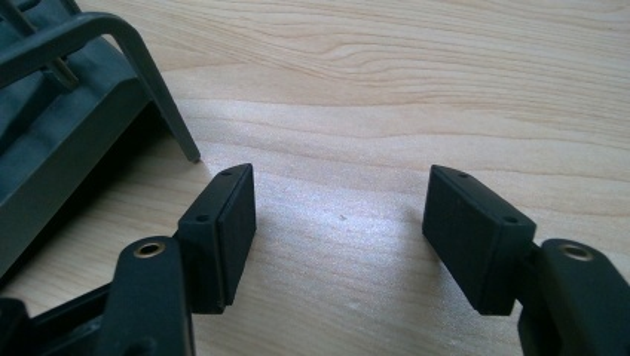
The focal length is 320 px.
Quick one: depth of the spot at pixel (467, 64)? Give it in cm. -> Approximately 14.2 centimetres.
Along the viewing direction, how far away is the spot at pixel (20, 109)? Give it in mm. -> Maybe 82 millimetres.
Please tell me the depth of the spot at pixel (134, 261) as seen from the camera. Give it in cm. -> The depth is 5.6 centimetres.
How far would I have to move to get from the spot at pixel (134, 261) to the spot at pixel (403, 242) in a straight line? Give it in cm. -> Roughly 7.6 centimetres.
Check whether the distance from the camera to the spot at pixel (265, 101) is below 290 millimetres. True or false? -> True
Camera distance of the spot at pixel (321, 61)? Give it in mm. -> It's about 142 millimetres away.
